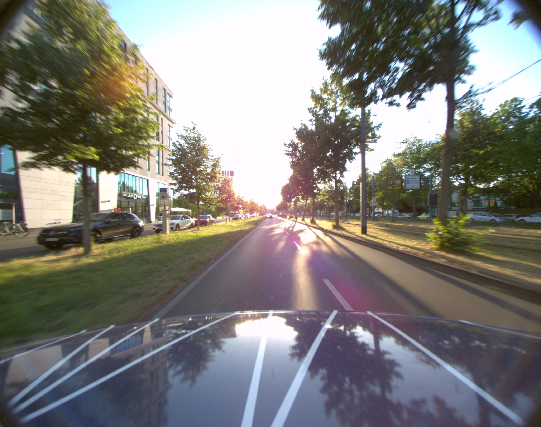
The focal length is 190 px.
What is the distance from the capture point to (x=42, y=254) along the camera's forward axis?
810 cm

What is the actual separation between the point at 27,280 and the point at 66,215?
63.4 ft

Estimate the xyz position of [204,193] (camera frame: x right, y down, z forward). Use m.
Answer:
(-5.37, -1.77, 15.29)

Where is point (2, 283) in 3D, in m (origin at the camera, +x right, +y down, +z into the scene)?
(-5.94, 1.49, 4.20)

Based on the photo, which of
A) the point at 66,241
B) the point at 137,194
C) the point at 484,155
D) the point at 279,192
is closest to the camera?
the point at 66,241

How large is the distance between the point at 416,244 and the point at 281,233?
8662 mm

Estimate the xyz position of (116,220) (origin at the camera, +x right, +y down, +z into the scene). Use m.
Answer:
(-8.55, 0.27, 10.47)

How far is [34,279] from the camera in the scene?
4.46 metres

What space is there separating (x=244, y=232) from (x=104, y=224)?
888 cm

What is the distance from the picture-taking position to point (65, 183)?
17.8 metres

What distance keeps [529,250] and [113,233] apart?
59.1 feet

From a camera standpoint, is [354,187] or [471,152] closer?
[471,152]

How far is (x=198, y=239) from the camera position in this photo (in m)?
11.1

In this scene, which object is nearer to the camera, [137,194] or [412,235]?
[412,235]

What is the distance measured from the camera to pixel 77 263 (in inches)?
236

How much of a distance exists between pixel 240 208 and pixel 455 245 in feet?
101

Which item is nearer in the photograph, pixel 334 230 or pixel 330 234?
pixel 330 234

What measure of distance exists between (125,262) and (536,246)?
51.5ft

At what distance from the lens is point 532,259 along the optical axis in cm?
592

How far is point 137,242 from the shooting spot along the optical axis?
9.96m

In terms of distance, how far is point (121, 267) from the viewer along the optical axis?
18.6 feet

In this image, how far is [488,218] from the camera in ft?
86.0

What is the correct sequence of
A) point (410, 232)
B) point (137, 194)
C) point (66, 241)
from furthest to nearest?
1. point (137, 194)
2. point (410, 232)
3. point (66, 241)
